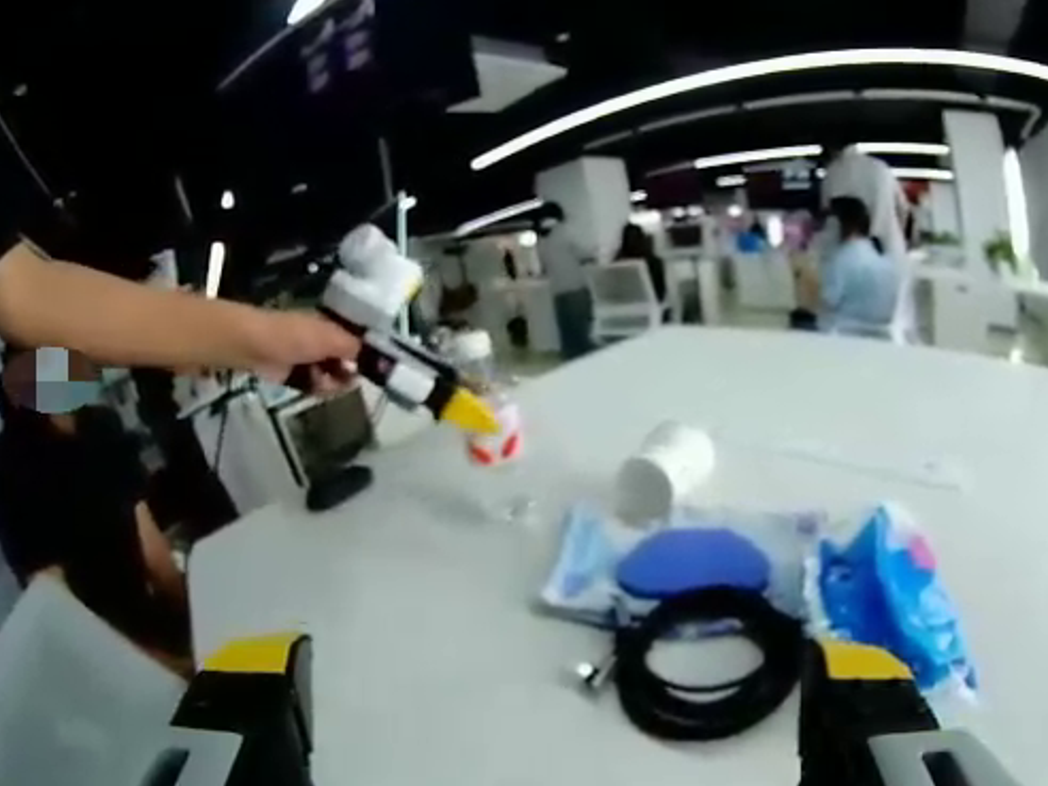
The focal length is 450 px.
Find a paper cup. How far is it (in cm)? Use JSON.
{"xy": [672, 463], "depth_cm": 34.1}
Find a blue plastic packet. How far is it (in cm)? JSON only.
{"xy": [880, 595], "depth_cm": 19.1}
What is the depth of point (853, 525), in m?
0.24
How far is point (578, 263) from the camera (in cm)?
330.0
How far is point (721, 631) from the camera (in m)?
0.25
